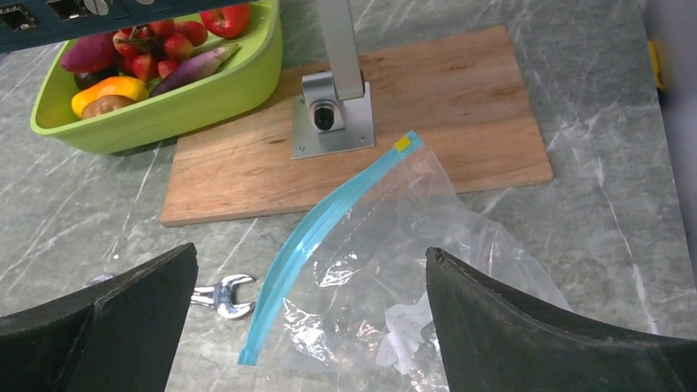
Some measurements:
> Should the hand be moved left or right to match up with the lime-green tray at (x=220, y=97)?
It's left for the lime-green tray at (x=220, y=97).
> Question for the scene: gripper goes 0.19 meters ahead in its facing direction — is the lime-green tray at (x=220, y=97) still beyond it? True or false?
true
